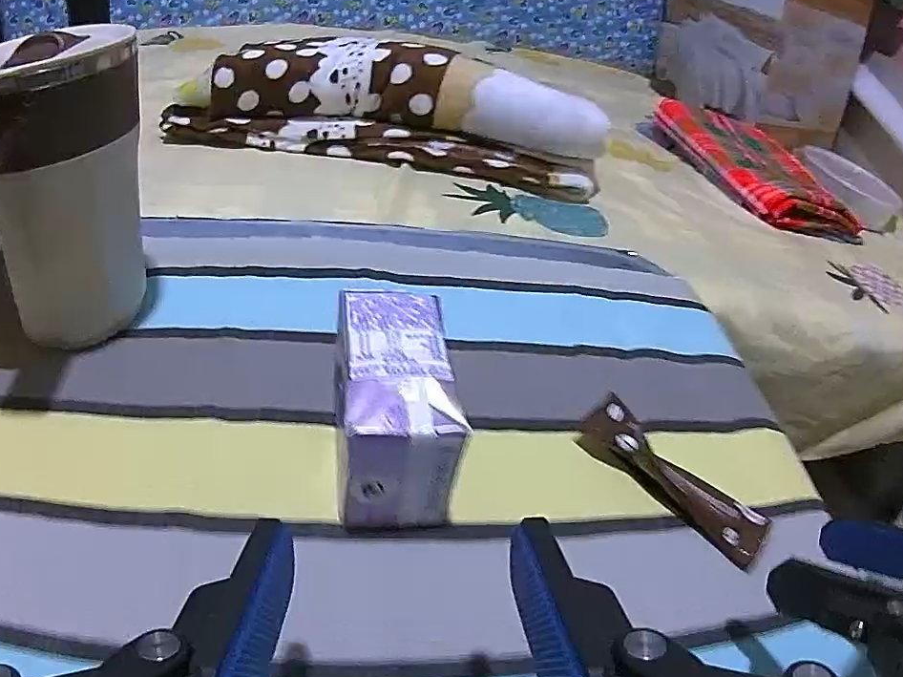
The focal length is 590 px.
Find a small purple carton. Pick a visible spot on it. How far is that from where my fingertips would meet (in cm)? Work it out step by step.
Where the fingertips would meet: pixel (406, 533), depth: about 13.1 cm
Small purple carton: pixel (405, 428), depth: about 16.6 cm
Ahead = object depth - fingertip depth = 16.6 - 13.1 = 3.5 cm
Right of the fingertips: about 0.0 cm
Down from the fingertips: about -2.1 cm
Straight-line distance = sqrt(ahead^2 + right^2 + down^2) = sqrt(3.5^2 + 0.0^2 + (-2.1)^2) = 4.1 cm
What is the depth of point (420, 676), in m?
0.160
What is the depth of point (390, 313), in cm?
20.0
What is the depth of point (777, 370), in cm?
50.8
